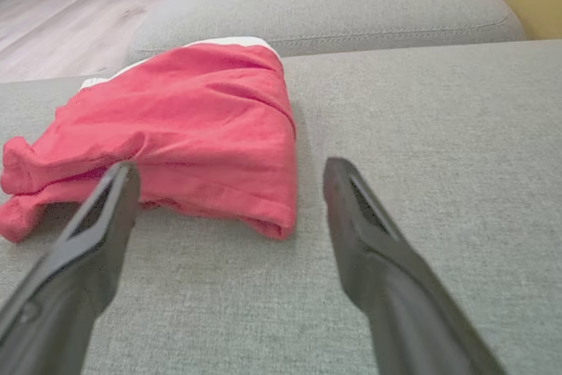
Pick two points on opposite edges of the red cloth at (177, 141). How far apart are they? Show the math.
Real size ≈ 15.2 cm
Opposite edges: (7, 143), (293, 140)
Apparent size = √((293 − 7)² + (143 − 140)²) = 286 px
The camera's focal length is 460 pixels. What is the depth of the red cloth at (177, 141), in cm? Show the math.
Depth = focal length × real size / apparent size = 460 × 15.2 / 286 = 24.4 cm
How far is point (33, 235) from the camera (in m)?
0.251
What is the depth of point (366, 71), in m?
0.381
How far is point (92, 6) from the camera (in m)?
2.337
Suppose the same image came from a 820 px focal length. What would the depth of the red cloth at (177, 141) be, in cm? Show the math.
Depth = focal length × real size / apparent size = 820 × 15.2 / 286 = 43.6 cm
